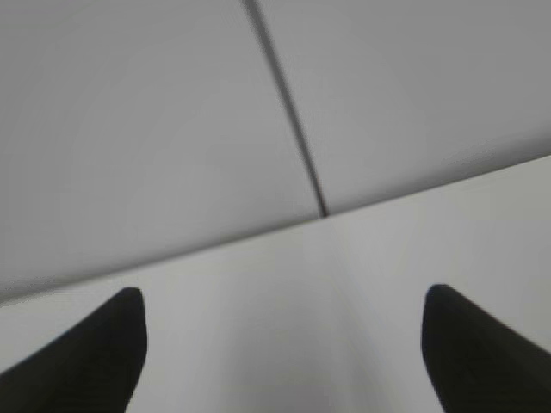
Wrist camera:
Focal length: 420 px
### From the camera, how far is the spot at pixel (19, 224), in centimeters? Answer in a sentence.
In camera coordinates, the spot at pixel (19, 224) has a depth of 41 centimeters.

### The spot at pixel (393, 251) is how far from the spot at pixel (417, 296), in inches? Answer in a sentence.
A straight line from the spot at pixel (417, 296) to the spot at pixel (393, 251) would be 2 inches long.

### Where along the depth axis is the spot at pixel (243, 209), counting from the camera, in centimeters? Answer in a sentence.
The camera is separated from the spot at pixel (243, 209) by 43 centimeters.

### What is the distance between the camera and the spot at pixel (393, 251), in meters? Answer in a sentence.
The estimated depth of the spot at pixel (393, 251) from the camera is 0.38 meters.

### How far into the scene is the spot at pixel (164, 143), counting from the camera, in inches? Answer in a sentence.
Relative to the camera, the spot at pixel (164, 143) sits at a depth of 14 inches.

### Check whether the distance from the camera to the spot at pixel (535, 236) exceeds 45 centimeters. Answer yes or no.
no

